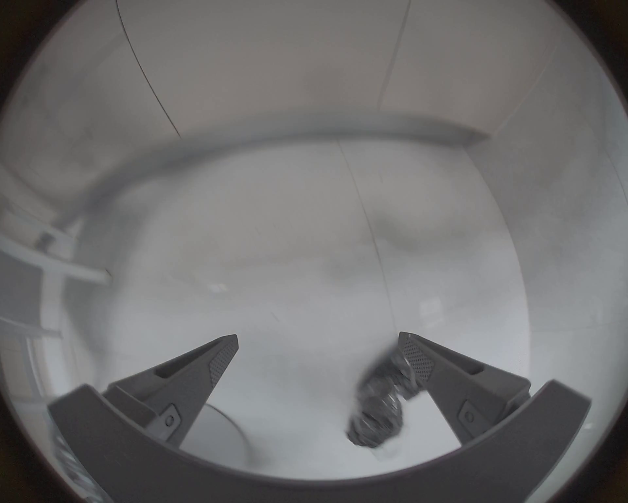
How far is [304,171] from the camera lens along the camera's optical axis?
0.322 meters

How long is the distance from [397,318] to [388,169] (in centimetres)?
30.7

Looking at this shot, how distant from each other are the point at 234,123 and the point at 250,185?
0.140 meters

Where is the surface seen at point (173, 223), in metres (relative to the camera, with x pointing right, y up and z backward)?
(-0.279, 0.057, -0.275)

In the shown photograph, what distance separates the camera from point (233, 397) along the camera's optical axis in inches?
7.84

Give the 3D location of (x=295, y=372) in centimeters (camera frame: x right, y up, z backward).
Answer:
(-2.7, -17.9, -21.9)

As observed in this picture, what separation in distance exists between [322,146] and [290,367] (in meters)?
0.433

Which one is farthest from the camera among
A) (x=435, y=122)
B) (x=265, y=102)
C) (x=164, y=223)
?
(x=435, y=122)

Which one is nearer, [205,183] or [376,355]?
[376,355]

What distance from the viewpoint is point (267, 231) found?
11.01 inches

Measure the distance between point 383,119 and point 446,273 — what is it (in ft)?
1.249

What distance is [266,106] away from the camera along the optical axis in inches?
9.22

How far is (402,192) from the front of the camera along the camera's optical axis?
322 millimetres

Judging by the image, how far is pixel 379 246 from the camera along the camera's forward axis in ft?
0.930

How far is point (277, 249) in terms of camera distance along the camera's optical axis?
272 mm

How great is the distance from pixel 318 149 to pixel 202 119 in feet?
0.796

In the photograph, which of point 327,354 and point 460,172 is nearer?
point 327,354

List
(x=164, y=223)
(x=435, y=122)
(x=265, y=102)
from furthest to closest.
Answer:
(x=435, y=122)
(x=164, y=223)
(x=265, y=102)

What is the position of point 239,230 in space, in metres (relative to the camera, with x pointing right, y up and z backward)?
(-0.128, 0.037, -0.278)

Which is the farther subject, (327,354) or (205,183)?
(205,183)

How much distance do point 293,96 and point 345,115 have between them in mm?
145

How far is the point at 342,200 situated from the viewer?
1.005 feet

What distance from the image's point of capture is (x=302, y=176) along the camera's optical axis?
318 mm
